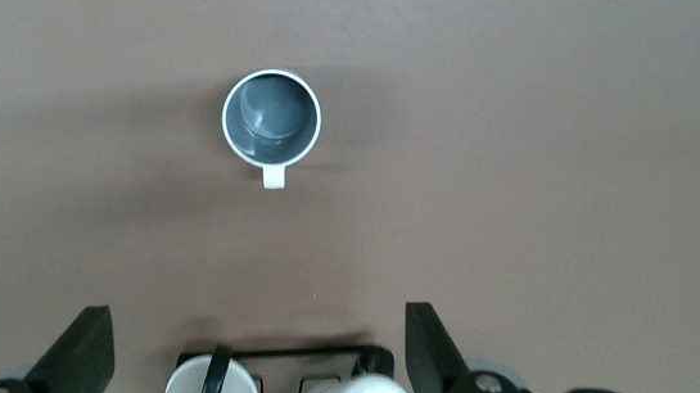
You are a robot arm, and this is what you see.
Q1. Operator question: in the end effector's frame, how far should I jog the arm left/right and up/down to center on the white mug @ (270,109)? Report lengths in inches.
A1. 0.3 to the left, 1.6 up

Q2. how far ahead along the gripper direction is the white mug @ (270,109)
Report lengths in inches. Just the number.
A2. 13.9

